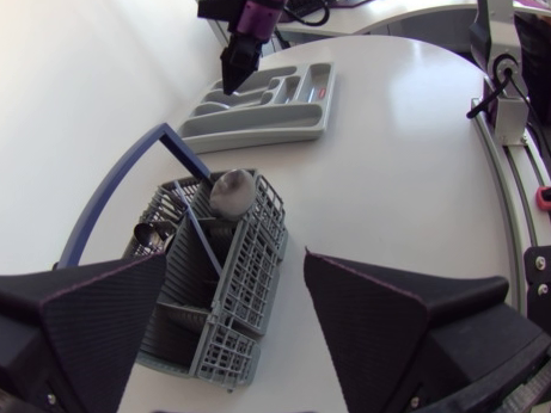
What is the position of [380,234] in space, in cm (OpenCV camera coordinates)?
(13.2, 3.6, 31.9)

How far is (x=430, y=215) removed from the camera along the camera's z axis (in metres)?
0.30

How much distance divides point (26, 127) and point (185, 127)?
43.6cm

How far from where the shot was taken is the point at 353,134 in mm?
449

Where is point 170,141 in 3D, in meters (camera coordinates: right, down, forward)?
(-0.108, -0.067, 0.260)

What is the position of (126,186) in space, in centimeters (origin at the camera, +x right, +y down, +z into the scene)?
(-39.5, -4.9, 64.1)

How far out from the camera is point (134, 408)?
255 mm

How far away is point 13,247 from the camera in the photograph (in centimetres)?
42.6

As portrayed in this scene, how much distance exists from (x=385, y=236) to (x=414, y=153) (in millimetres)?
151

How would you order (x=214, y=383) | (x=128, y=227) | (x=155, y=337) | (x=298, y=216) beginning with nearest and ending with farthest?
(x=214, y=383) → (x=155, y=337) → (x=298, y=216) → (x=128, y=227)

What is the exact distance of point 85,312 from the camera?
0.147 feet

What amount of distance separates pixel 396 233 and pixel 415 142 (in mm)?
169

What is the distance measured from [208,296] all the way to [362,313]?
0.26 m

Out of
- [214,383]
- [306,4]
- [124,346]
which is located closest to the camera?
[124,346]

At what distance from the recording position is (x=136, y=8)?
0.70m

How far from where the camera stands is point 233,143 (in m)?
0.53

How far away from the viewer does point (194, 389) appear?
0.865 feet

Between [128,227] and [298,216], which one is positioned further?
[128,227]

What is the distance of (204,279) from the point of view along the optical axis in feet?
0.97

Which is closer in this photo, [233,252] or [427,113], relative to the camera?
[233,252]

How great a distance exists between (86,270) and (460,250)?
33.9 cm

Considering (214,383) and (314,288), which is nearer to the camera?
(314,288)

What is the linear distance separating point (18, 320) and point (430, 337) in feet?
0.26
